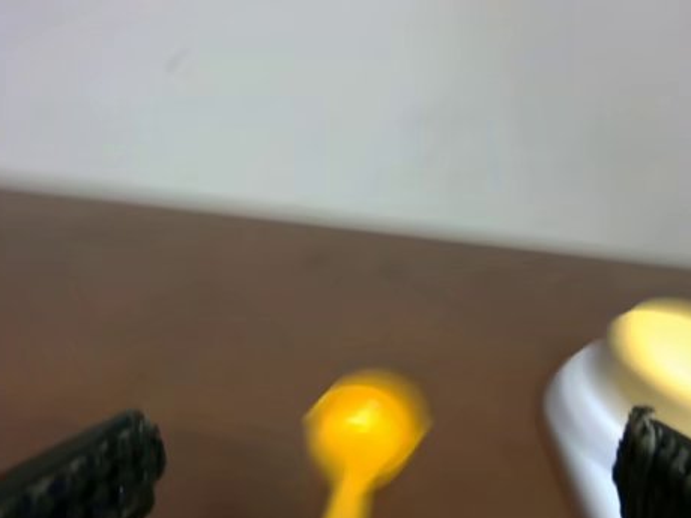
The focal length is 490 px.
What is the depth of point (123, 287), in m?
0.423
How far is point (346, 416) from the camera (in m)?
0.313
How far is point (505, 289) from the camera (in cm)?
53.3
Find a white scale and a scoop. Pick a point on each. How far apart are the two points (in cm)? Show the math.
White scale: pixel (586, 406), depth: about 32.5 cm
Scoop: pixel (365, 422), depth: about 31.1 cm
Difference in the image plane: about 14.7 cm
Depth difference = 32.5 - 31.1 = 1.4 cm
Straight-line distance = sqrt(difference in the image plane^2 + depth difference^2) = sqrt(14.7^2 + 1.4^2) = 14.8 cm
